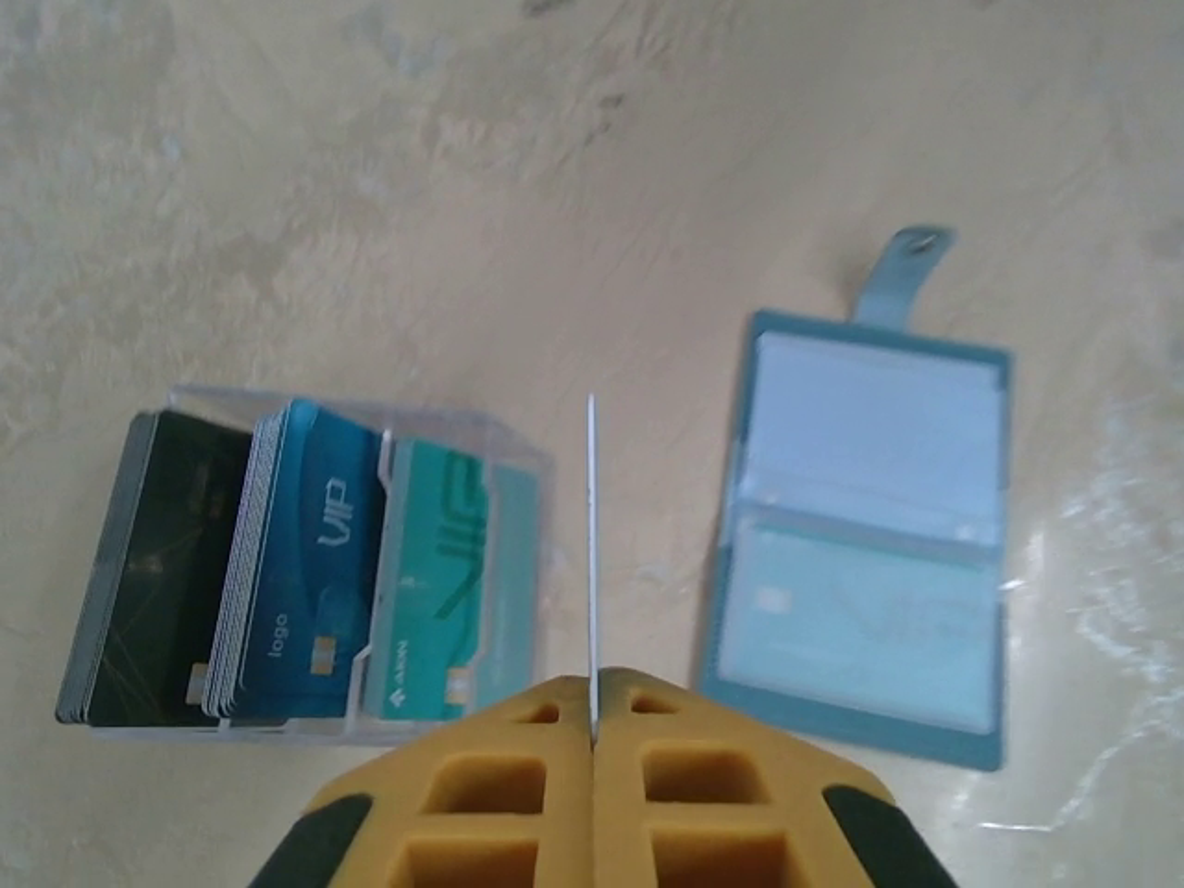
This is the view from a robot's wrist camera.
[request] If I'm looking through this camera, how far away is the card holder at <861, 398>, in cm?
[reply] Looks like 28.3 cm.
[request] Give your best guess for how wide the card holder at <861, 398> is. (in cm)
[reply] Approximately 10.5 cm.
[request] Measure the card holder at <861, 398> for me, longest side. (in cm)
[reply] 16.9 cm end to end.
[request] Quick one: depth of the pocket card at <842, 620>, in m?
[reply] I'd say 0.254 m.
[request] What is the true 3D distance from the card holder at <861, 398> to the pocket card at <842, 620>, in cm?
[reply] About 8.7 cm apart.
